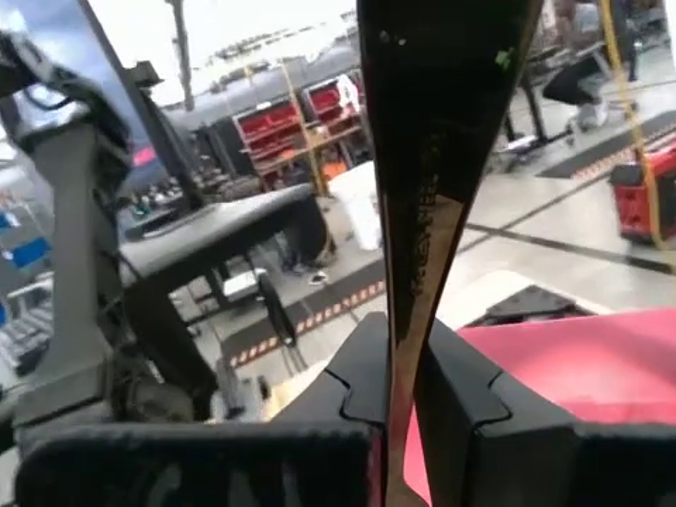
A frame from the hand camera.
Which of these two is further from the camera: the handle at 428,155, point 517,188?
Point 517,188 is the farther one.
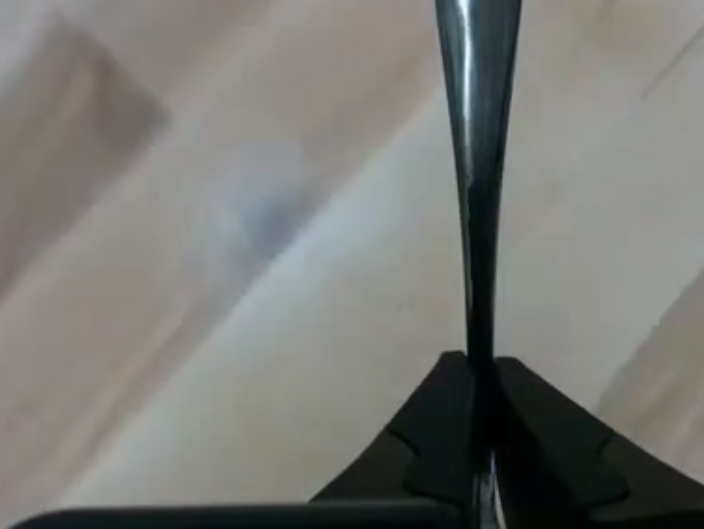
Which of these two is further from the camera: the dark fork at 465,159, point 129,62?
Point 129,62 is the farther one.
